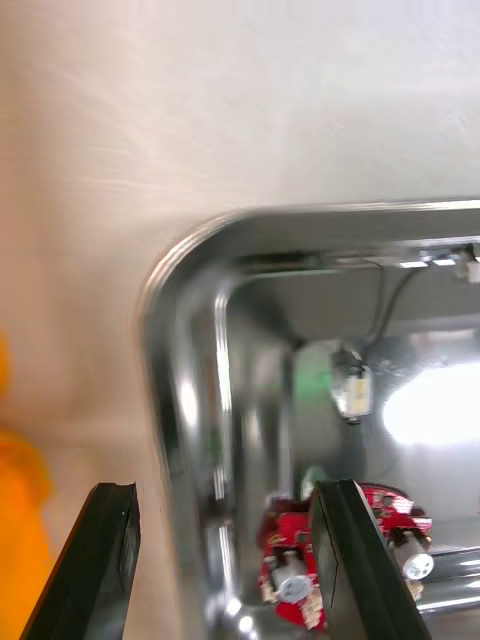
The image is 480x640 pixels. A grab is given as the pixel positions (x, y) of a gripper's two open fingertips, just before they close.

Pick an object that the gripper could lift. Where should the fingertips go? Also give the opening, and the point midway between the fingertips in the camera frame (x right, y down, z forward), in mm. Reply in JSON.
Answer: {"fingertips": [[312, 383], [385, 387]], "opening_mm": 33, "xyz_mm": [52, 33, 170]}

